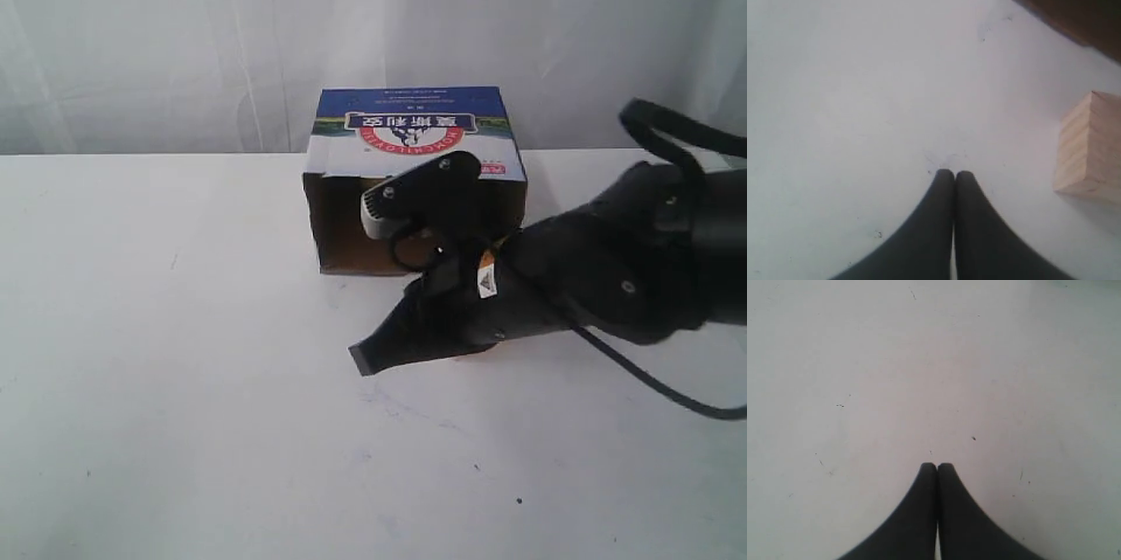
aligned with the pale wooden cube at (x=1113, y=150) within 4 centimeters? No.
Approach-axis distance from fingertips to the pale wooden cube at (x=1113, y=150), please. Reply in plain English. 7.8 centimeters forward.
